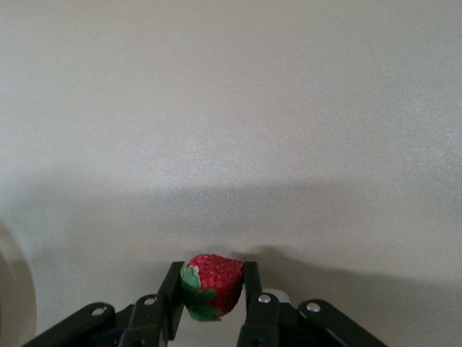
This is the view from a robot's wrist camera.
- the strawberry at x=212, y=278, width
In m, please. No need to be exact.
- 0.03 metres
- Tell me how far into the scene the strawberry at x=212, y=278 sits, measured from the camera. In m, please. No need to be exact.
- 0.13 metres
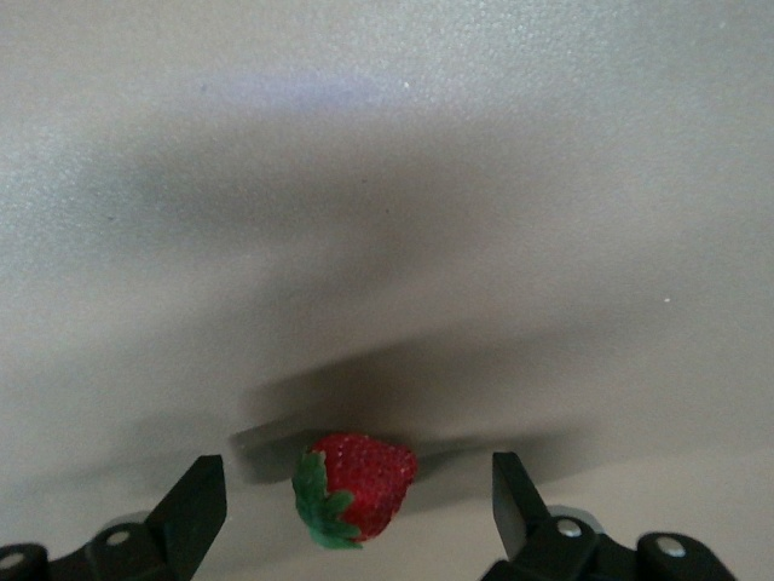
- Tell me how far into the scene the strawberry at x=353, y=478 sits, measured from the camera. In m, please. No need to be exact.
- 0.13 metres
